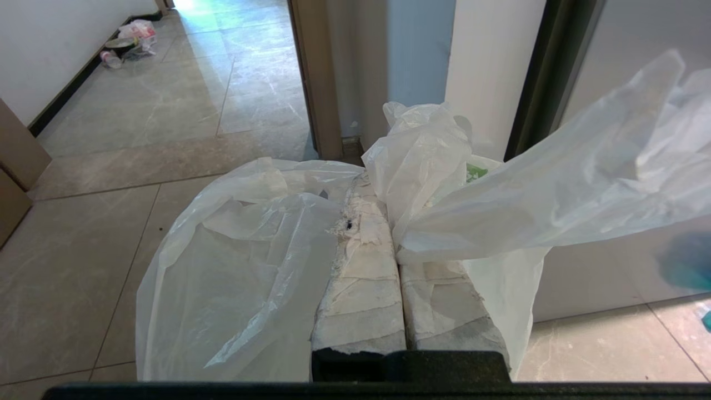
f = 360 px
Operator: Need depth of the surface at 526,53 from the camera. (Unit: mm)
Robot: 385 millimeters
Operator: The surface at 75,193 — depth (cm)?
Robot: 119.1 centimeters
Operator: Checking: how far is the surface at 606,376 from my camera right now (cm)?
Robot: 68.3 centimeters
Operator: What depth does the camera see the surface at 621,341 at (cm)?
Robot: 73.2 centimeters
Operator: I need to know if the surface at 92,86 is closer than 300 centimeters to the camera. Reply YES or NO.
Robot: YES
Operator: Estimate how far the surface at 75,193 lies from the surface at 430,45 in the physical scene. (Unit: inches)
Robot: 50.8 inches
